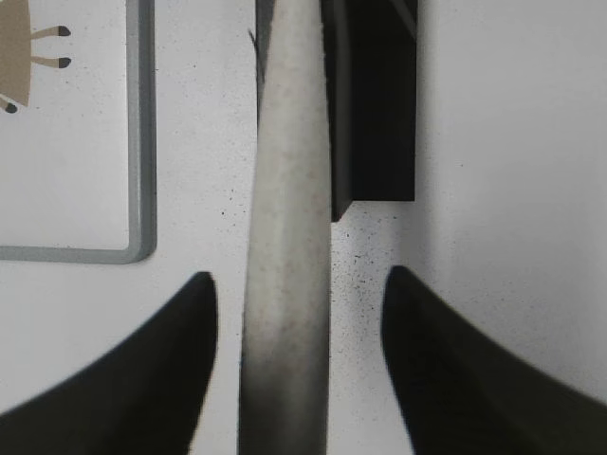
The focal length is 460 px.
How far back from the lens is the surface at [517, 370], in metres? 0.075 metres
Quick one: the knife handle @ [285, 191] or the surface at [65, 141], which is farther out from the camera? the surface at [65, 141]
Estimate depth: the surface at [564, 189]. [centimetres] 22.3 centimetres
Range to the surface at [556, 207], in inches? 8.8 inches
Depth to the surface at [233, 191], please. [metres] 0.244 metres
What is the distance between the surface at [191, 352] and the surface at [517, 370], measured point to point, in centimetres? 6.2 centimetres
